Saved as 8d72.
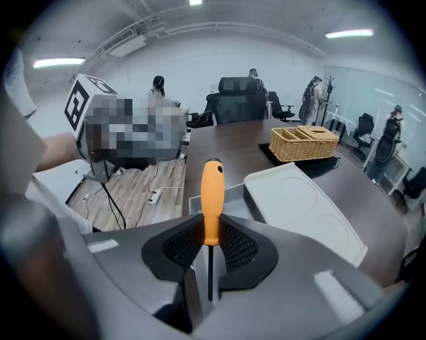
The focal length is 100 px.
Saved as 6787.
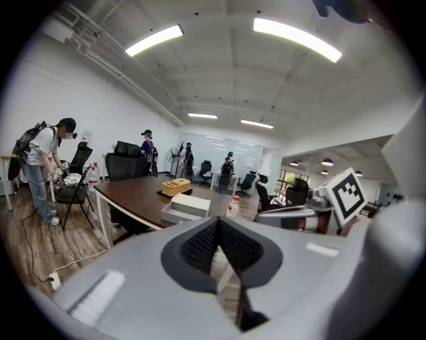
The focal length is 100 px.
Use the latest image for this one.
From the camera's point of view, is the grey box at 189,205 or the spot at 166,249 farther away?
the grey box at 189,205
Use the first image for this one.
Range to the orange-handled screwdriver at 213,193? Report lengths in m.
0.111 m
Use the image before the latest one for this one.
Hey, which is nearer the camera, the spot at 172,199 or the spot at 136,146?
the spot at 136,146
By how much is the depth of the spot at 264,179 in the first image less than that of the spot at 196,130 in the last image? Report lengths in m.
4.463 m
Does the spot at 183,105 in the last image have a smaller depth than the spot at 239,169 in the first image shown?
no
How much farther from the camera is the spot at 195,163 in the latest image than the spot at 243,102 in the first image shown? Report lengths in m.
3.777 m
